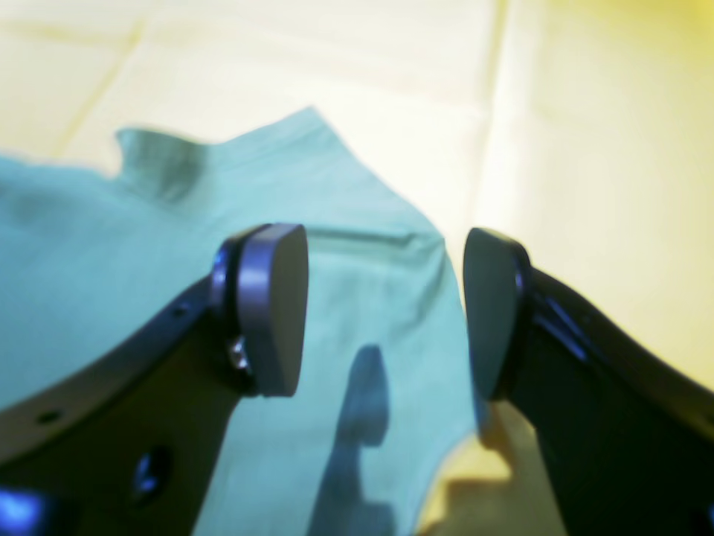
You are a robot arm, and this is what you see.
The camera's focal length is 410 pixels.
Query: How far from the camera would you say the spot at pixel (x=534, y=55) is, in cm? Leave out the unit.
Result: 30.5
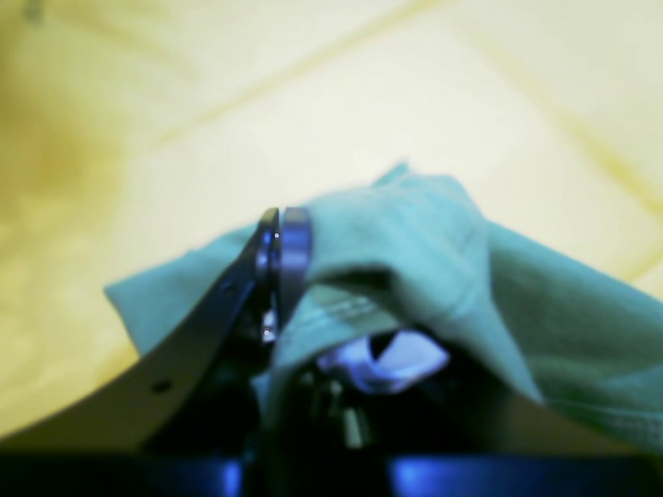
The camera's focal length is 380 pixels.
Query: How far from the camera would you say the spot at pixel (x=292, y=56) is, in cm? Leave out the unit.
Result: 25.7
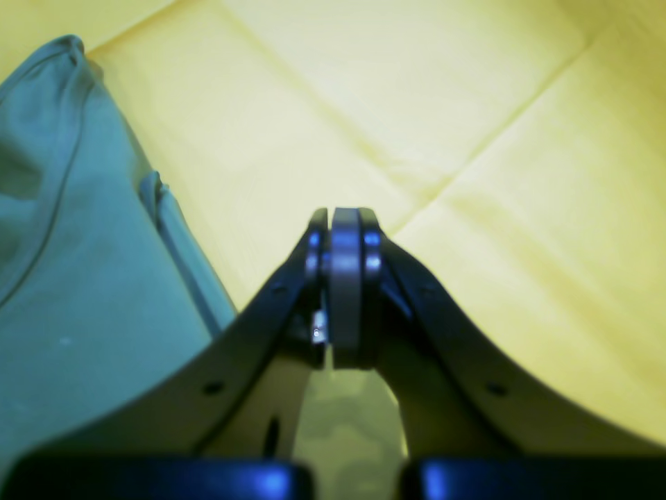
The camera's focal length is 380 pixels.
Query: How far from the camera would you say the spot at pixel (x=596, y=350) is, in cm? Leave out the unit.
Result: 25.2
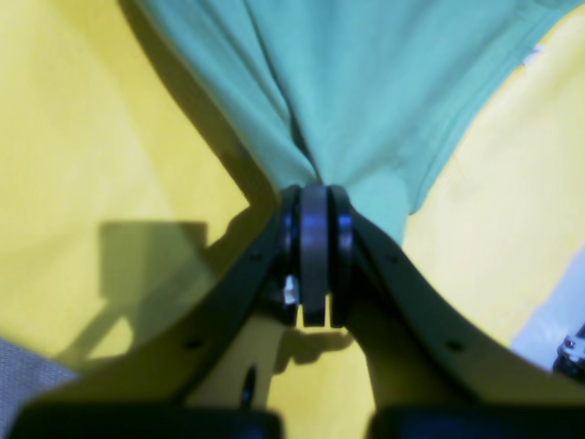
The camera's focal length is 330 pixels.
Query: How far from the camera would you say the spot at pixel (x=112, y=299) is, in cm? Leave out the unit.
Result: 15.0
